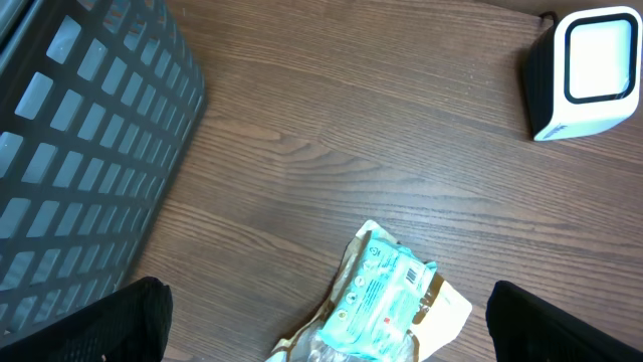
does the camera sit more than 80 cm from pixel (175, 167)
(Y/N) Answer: N.
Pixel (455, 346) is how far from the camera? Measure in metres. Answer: 0.369 m.
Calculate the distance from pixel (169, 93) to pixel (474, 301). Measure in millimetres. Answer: 395 mm.
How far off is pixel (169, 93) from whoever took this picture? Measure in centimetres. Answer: 30.4 cm.
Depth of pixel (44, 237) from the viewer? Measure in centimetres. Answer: 22.4 cm.
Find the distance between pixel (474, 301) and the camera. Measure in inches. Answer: 14.8 in.
